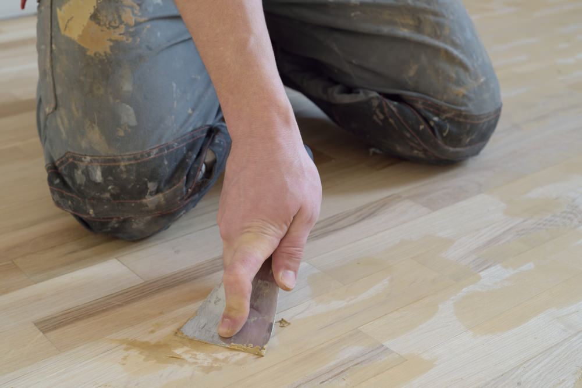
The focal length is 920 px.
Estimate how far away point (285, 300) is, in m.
0.805
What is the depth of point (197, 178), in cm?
90.8
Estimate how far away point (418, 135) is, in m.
1.038
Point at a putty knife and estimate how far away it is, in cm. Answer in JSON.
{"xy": [251, 327], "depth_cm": 75.8}
